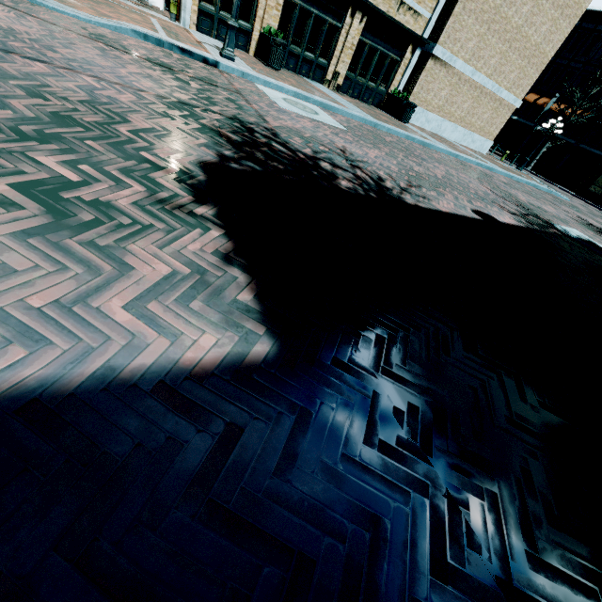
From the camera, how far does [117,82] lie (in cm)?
410

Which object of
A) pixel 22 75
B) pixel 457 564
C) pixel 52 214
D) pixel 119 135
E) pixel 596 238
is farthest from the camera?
pixel 596 238

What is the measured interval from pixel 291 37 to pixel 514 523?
17132mm

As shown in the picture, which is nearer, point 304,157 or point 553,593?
point 553,593

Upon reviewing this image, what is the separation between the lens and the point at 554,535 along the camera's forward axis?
4.75 ft

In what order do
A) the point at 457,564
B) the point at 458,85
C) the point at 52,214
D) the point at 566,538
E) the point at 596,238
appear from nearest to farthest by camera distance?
the point at 457,564
the point at 566,538
the point at 52,214
the point at 596,238
the point at 458,85

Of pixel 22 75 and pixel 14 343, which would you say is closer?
pixel 14 343

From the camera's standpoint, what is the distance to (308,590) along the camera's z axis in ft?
3.22

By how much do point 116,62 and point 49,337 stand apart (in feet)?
18.5

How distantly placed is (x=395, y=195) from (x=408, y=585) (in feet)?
16.3

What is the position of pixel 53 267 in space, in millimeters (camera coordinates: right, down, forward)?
(-1267, -171, 1539)

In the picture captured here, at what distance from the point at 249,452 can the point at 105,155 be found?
270cm

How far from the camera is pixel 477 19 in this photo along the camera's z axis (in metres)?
15.5

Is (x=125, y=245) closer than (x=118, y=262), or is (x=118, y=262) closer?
(x=118, y=262)

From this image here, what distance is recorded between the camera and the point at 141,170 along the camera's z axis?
2584 mm

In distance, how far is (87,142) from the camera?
2.60 meters

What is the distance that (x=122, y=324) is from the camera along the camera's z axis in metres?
1.44

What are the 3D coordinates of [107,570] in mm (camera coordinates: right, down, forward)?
(-550, 767, 856)

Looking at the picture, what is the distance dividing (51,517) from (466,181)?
11.1m

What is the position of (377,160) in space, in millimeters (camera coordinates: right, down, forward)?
(1688, -3097, 6629)

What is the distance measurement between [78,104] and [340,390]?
152 inches

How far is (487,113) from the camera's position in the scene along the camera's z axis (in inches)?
787

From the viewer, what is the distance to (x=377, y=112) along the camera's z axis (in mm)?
14867
